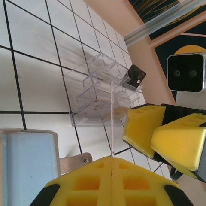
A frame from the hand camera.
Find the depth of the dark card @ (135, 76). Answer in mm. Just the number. 407
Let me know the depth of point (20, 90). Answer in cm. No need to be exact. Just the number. 25
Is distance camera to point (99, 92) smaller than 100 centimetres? Yes.
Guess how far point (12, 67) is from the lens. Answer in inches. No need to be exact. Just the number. 10
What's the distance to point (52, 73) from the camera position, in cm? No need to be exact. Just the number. 32
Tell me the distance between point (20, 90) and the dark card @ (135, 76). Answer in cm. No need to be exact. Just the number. 26
